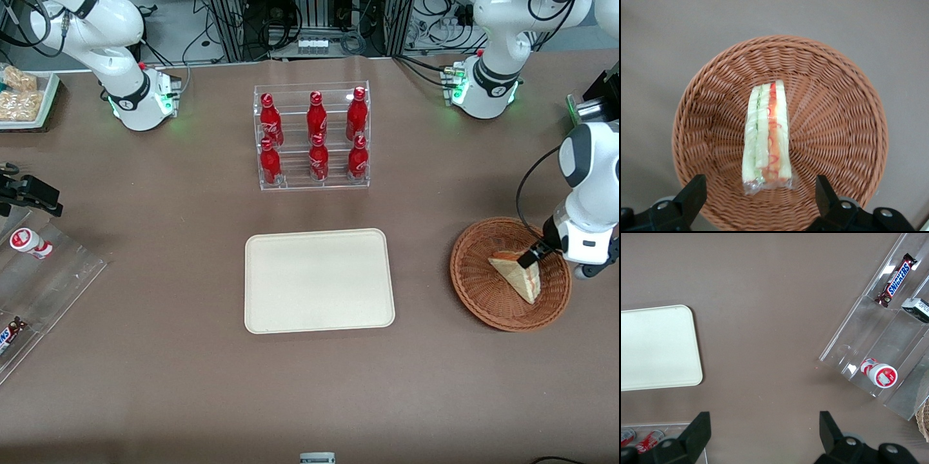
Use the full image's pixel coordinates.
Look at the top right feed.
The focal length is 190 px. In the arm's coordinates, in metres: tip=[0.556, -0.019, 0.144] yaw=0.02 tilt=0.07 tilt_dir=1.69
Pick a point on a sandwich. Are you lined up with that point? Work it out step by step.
Sandwich: pixel (768, 135)
Where the gripper would land: (764, 169)
Error right in the image ≈ 0.003 m
Error up in the image ≈ 0.029 m
Image right, in the arm's axes = (cos(yaw), sin(yaw)) = (cos(0.02), sin(0.02)) = (1.000, 0.020)
Image up, in the arm's axes = (-sin(yaw), cos(yaw)) = (-0.020, 1.000)
Move = error right × image right + error up × image up = 0.003 × (1.000, 0.020) + 0.029 × (-0.020, 1.000) = (0.002, 0.029) m
Goal = tip + move = (0.556, -0.019) + (0.002, 0.029) = (0.558, 0.010) m
Distance to move = √(0.002² + 0.029²) = 0.029 m
Lined up (within 0.02 m)? 0.029 ≥ 0.02, so no
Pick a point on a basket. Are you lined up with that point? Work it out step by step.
Basket: pixel (717, 95)
Where the gripper would land: (764, 169)
Error right in the image ≈ -0.074 m
Error up in the image ≈ 0.074 m
Image right, in the arm's axes = (cos(yaw), sin(yaw)) = (cos(0.02), sin(0.02)) = (1.000, 0.020)
Image up, in the arm's axes = (-sin(yaw), cos(yaw)) = (-0.020, 1.000)
Move = error right × image right + error up × image up = -0.074 × (1.000, 0.020) + 0.074 × (-0.020, 1.000) = (-0.075, 0.073) m
Goal = tip + move = (0.556, -0.019) + (-0.075, 0.073) = (0.481, 0.054) m
Distance to move = √((-0.075)² + 0.073²) = 0.105 m
Lined up (within 0.02 m)? 0.105 ≥ 0.02, so no
